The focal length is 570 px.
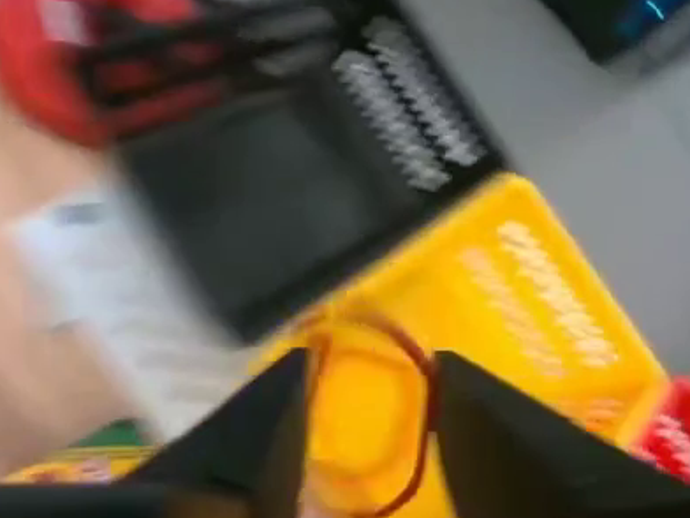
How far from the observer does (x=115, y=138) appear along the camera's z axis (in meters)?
0.219

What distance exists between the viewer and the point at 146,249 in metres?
0.220

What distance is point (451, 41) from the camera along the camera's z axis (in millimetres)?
1863

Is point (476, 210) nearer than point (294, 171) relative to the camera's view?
Yes

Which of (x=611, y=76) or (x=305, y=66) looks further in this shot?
(x=611, y=76)

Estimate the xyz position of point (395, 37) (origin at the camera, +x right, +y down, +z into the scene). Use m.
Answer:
(0.023, -0.102, 0.266)

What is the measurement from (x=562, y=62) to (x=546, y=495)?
229.4 cm

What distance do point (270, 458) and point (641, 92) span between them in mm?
2564

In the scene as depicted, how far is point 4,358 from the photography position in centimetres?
30.5

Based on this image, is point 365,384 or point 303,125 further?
point 303,125

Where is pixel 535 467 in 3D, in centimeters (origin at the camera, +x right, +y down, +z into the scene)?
(2.2, 2.4, 6.5)

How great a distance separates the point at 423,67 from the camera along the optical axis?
10.40 inches

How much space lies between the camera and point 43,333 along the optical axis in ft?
1.043

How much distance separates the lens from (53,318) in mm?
322

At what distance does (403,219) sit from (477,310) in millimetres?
58

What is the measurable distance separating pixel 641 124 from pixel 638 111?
0.184 feet

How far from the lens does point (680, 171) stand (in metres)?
2.173

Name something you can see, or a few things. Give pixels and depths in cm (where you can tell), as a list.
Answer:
- orange rubber band [359,420]
- yellow bin [509,333]: 28.2 cm
